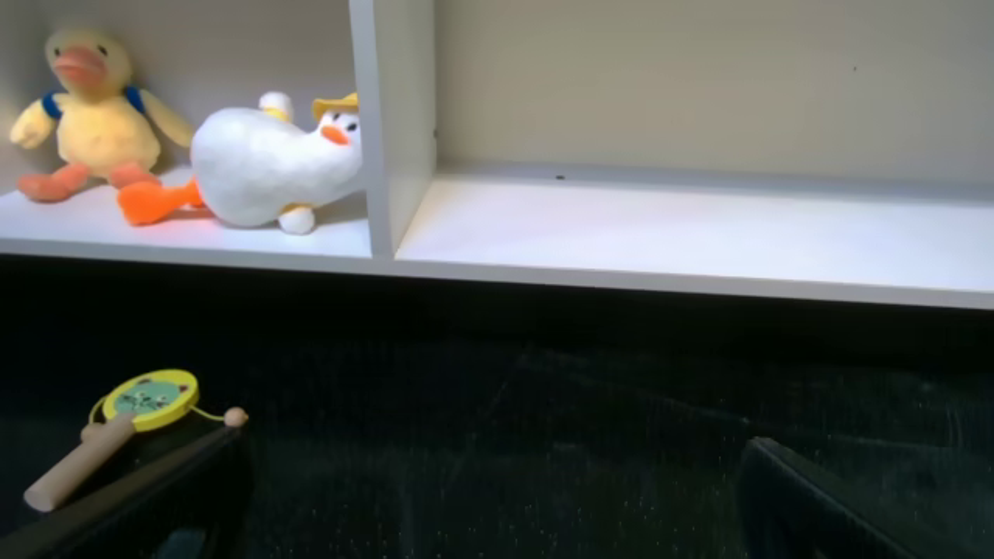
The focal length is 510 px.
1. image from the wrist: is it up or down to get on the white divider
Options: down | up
up
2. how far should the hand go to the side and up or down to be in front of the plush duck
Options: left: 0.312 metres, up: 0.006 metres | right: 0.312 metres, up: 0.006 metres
left: 0.312 metres, up: 0.006 metres
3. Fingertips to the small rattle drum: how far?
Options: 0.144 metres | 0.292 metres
0.292 metres
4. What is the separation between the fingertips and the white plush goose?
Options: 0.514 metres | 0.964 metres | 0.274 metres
0.274 metres
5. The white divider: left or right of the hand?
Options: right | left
left
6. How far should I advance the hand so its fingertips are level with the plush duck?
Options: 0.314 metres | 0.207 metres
0.314 metres
